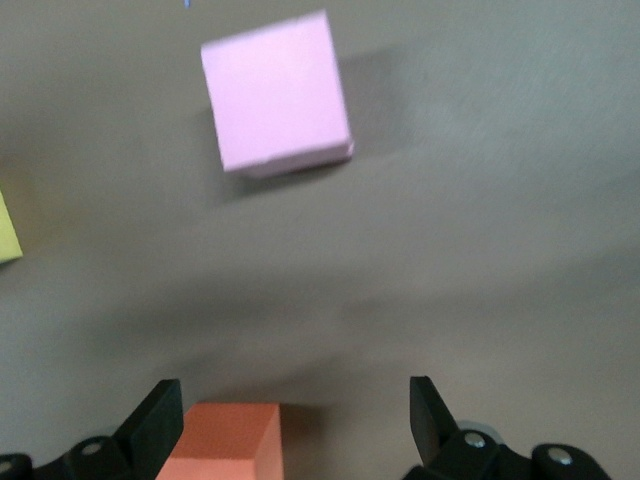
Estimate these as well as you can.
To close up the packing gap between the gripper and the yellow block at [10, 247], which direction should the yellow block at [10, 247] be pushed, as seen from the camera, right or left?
Right
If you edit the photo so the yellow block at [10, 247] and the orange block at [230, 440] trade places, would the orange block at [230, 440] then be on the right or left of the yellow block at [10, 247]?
Left
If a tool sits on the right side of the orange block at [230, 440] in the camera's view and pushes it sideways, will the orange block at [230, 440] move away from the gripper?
Yes
